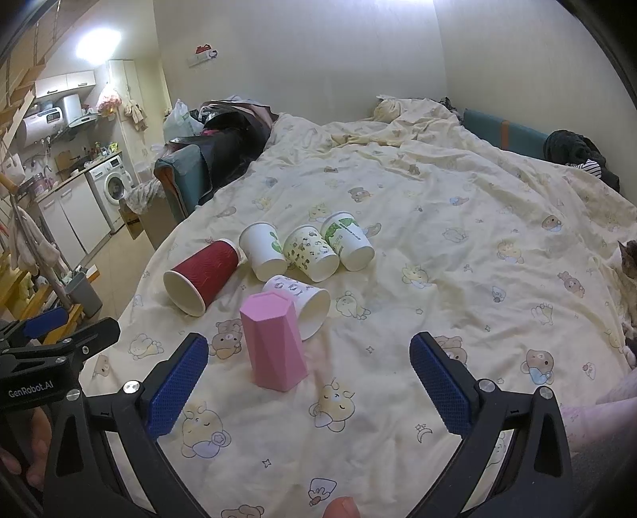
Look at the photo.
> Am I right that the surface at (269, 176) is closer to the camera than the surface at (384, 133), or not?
Yes
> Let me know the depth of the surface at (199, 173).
67.1 centimetres
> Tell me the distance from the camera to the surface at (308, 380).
25.1 centimetres
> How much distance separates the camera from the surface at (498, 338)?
23.6 centimetres
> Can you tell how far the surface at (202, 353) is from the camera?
10.6 centimetres
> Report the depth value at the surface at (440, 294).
32.3 centimetres
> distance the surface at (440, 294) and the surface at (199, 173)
71.7 centimetres
